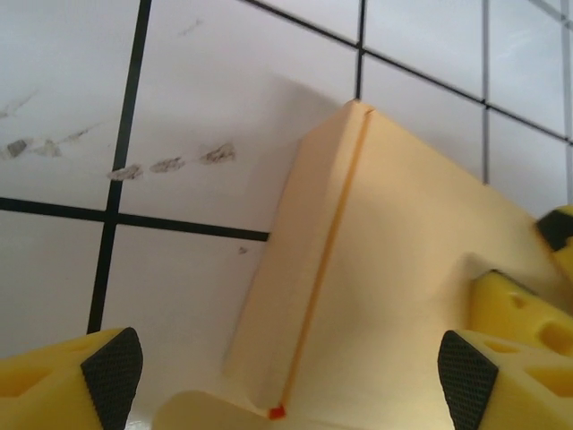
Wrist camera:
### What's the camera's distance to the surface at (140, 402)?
The camera is 4.6 in from the surface at (140, 402).

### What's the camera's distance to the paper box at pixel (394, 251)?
The camera is 4.8 in from the paper box at pixel (394, 251).

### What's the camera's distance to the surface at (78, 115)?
The camera is 4.6 in from the surface at (78, 115).

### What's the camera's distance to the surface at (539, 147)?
The camera is 9.7 in from the surface at (539, 147).

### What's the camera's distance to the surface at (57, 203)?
The camera is 4.4 in from the surface at (57, 203).

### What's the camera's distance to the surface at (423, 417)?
The camera is 4.8 in from the surface at (423, 417).

